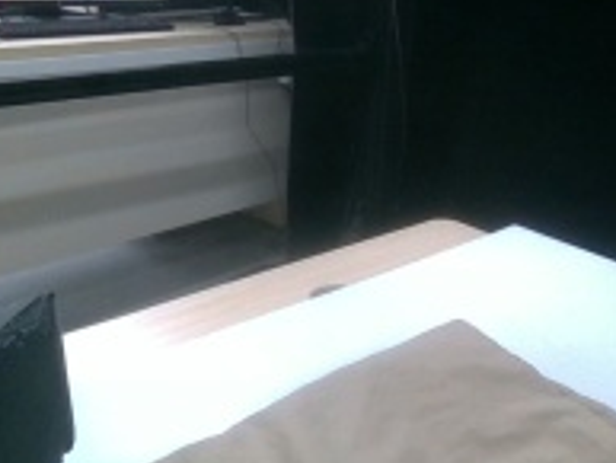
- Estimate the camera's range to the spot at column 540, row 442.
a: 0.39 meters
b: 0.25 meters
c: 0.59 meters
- a: 0.39 meters
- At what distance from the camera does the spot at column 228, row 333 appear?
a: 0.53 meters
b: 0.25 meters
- a: 0.53 meters
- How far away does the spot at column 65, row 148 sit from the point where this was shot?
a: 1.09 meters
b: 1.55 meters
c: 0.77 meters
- b: 1.55 meters
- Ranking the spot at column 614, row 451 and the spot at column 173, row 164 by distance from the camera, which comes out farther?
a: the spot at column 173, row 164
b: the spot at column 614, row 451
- a: the spot at column 173, row 164
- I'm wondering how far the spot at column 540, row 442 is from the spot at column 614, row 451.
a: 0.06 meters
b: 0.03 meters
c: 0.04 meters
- c: 0.04 meters
